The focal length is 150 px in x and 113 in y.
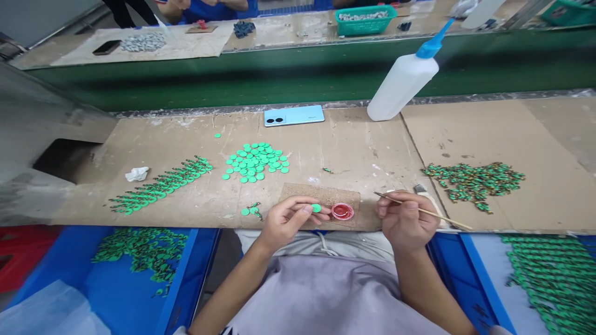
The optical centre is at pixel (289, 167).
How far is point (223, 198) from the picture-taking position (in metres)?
0.330

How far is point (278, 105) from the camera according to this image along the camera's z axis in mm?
432

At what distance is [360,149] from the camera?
0.352m

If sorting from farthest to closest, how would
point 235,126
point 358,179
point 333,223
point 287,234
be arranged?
1. point 235,126
2. point 358,179
3. point 333,223
4. point 287,234

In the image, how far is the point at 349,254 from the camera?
0.365 meters

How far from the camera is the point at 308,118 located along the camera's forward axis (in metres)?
0.394

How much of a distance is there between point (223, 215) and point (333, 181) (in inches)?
10.03

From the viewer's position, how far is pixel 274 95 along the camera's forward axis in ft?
1.517

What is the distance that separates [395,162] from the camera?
0.333 metres

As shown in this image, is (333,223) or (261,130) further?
(261,130)

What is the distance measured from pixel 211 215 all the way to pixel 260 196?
11.6 cm

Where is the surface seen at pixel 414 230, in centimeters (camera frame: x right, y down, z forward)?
(17.0, 11.4, 20.2)

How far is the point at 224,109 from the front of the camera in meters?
0.444

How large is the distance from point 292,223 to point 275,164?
0.586 ft

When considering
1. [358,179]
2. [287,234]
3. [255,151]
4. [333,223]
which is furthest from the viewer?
[255,151]

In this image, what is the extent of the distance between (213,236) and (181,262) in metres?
0.121

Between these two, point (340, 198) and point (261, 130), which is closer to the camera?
point (340, 198)

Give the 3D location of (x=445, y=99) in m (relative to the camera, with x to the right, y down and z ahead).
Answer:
(0.421, -0.243, 0.399)

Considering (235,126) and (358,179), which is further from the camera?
(235,126)

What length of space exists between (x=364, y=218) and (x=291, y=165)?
0.209 meters

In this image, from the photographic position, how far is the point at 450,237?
0.395 metres

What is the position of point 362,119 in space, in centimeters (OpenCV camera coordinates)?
(19.0, -16.8, 38.9)

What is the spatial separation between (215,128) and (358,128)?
38.8 cm
